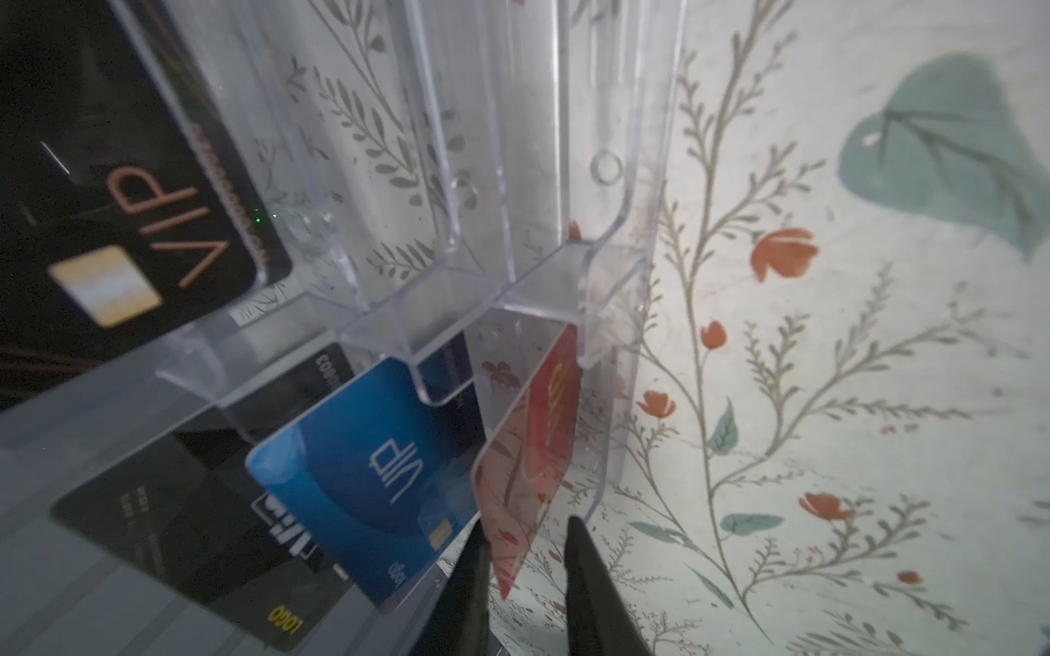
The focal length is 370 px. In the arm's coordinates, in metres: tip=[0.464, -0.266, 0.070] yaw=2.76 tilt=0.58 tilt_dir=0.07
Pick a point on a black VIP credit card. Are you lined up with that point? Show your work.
Black VIP credit card: pixel (176, 509)
Where the gripper would land: (525, 536)
Offset right in the image: about -0.058 m
Offset up in the image: about 0.026 m
Image right, in the arm's axes = (cos(yaw), sin(yaw)) = (cos(2.76), sin(2.76)) = (-0.928, 0.372)
Image up, in the arm's axes = (-sin(yaw), cos(yaw)) = (-0.372, -0.928)
Move = offset right * image right + offset up * image up = -0.058 * (-0.928, 0.372) + 0.026 * (-0.372, -0.928) = (0.044, -0.046) m
Goal = tip + move = (0.464, -0.266) + (0.044, -0.046) = (0.508, -0.312) m
Distance to move = sqrt(0.044^2 + (-0.046)^2) = 0.064 m
Lined up (within 0.02 m)? 0.064 >= 0.02, so no
